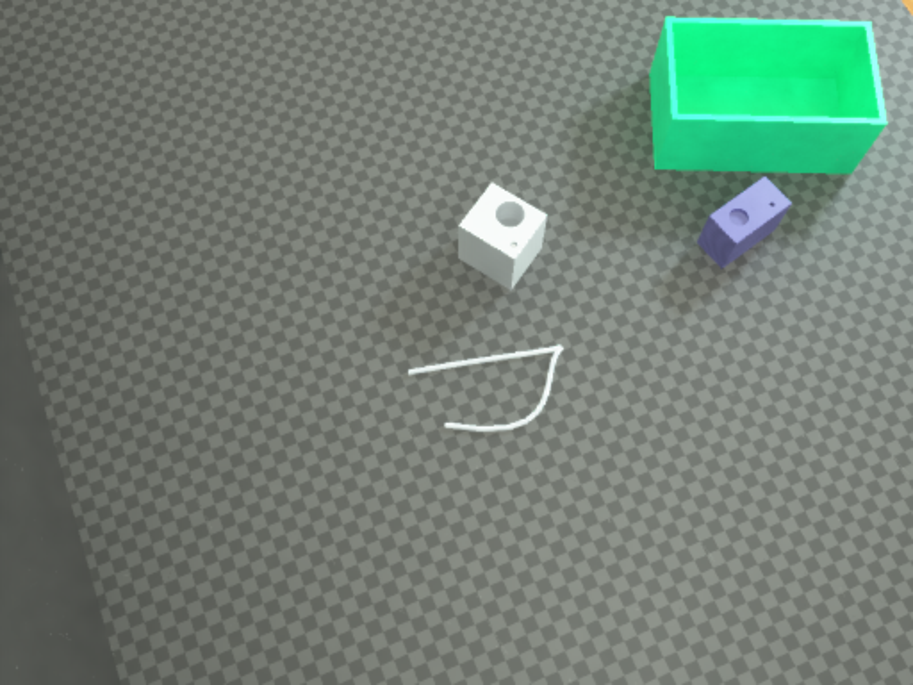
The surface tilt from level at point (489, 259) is 90 deg.
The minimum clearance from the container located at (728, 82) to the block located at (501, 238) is 15.5 centimetres.
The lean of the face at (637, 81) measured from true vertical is 90 deg.
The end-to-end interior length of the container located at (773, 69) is 19.6 centimetres.
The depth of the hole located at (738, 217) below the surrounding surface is 0.5 centimetres.
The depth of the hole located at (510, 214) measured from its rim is 3.4 centimetres.
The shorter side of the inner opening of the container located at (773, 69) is 11.1 centimetres.
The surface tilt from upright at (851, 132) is 1 deg.
